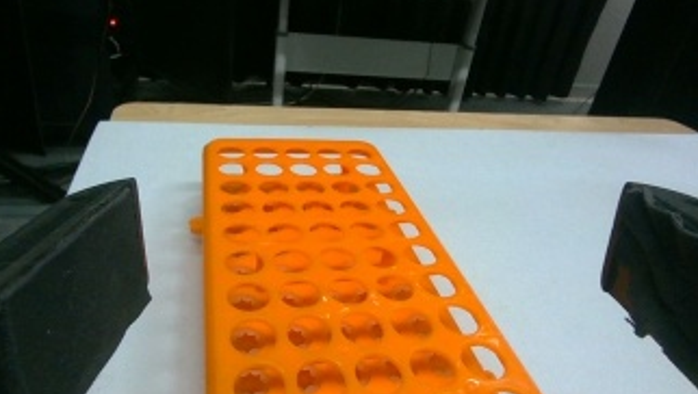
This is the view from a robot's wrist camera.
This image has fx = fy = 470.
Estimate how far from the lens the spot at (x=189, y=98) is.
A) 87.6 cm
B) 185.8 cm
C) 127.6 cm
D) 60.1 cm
B

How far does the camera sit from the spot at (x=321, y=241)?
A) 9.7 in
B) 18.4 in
A

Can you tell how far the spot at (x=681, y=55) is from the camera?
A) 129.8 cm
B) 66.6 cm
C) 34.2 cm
A

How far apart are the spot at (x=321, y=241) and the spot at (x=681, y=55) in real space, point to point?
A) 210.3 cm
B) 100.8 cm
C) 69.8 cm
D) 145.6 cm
D

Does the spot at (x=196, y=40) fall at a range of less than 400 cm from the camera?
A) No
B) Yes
B

